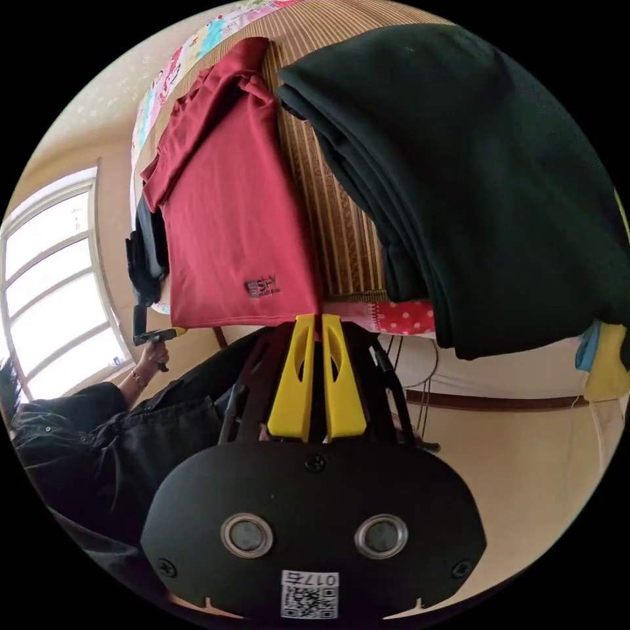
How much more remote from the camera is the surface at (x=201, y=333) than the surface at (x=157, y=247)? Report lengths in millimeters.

1243 mm.

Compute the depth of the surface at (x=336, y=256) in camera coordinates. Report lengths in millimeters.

201 mm.

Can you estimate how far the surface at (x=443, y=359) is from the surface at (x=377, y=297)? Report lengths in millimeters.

936 mm.

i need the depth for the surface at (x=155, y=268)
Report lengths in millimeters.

473 mm.

